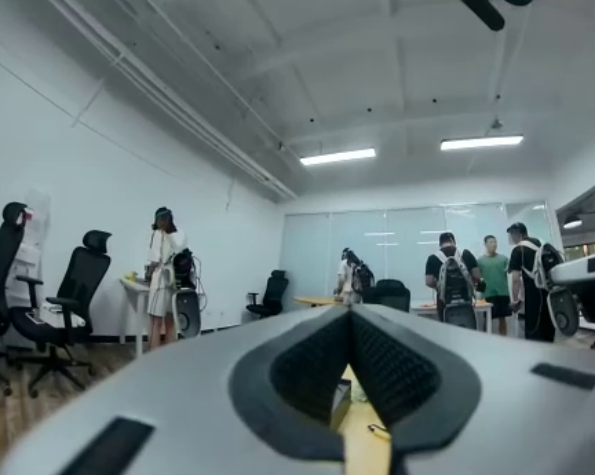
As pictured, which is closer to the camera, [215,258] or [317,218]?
[215,258]

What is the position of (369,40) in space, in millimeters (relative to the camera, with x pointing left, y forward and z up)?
(-744, 1700, 2346)

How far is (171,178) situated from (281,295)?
260.7cm

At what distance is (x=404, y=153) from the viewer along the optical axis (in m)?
3.479

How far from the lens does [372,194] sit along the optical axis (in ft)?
11.979

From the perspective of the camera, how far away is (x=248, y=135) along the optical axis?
3563 mm

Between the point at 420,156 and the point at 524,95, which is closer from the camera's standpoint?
the point at 524,95

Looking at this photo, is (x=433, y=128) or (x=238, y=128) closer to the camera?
(x=433, y=128)

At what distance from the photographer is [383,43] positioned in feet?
5.529

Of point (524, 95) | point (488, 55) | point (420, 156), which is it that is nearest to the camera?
point (488, 55)

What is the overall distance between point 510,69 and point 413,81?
146.6 centimetres

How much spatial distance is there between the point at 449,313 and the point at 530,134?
3.723m

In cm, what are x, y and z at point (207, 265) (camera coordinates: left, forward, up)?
(135.9, 315.3, -42.8)

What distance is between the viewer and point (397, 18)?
133.8 centimetres

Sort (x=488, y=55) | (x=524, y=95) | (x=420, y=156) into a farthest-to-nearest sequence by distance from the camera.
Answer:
(x=420, y=156) → (x=524, y=95) → (x=488, y=55)

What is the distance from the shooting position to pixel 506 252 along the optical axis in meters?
2.317

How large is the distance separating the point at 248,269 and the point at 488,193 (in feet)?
14.905

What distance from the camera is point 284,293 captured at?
4.117 m

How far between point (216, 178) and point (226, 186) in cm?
22.4

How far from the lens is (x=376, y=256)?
3.388 meters

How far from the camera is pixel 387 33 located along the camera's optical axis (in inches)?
61.00

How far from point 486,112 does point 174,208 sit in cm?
471.1

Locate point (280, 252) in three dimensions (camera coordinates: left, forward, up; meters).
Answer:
(0.356, 4.358, -0.313)
